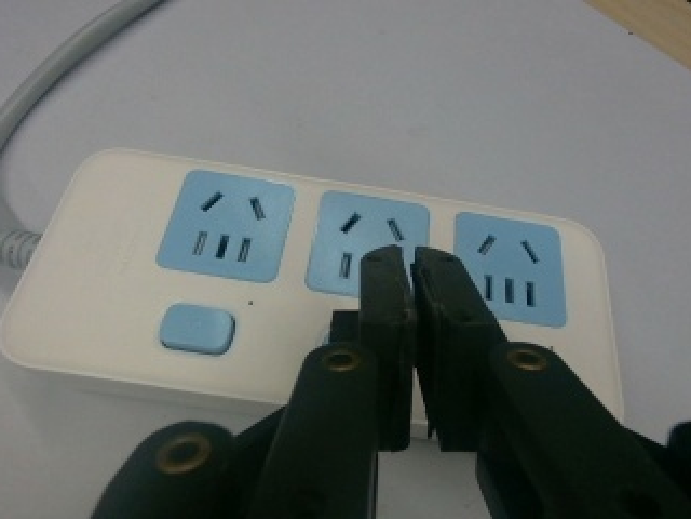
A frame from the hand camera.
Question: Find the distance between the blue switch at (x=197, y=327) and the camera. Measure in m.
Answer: ~0.122 metres

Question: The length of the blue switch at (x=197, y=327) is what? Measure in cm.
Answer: ~1.9 centimetres

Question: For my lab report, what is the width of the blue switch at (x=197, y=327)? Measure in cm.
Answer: ~1.2 centimetres

